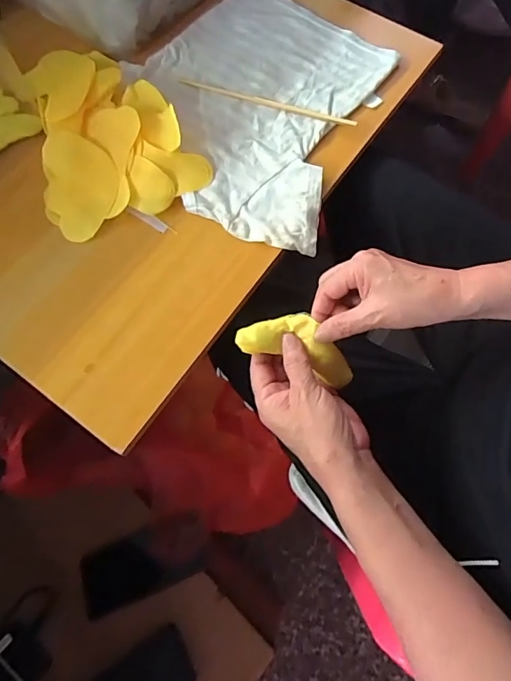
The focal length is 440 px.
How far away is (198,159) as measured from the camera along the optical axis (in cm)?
47.4

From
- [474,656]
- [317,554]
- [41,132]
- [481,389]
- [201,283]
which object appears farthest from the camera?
[317,554]

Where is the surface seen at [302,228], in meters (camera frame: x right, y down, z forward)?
(0.051, -0.121, 0.449)

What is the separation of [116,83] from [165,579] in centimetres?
64.2

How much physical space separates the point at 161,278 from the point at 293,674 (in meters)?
0.69

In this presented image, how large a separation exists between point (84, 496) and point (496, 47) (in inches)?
49.38

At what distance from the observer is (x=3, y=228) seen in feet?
1.60

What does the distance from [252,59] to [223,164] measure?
165 mm

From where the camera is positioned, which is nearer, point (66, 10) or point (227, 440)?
point (66, 10)

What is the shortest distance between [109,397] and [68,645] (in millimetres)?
424

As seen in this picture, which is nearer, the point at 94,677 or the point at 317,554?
the point at 94,677

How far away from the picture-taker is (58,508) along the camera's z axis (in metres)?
0.72

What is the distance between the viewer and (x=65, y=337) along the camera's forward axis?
0.45 m

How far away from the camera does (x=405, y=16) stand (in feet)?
2.96

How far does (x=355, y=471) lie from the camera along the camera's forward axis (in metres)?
0.35

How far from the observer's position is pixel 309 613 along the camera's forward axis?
0.83m

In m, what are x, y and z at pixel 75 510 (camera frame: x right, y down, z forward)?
(-0.236, 0.217, 0.723)

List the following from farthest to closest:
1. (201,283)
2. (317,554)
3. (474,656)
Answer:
1. (317,554)
2. (201,283)
3. (474,656)

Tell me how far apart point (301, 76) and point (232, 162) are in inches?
6.08

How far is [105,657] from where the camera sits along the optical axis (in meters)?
0.69

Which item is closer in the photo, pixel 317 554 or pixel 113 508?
pixel 113 508

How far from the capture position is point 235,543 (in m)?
0.84

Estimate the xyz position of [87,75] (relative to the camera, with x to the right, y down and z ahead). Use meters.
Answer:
(-0.189, -0.308, 0.493)
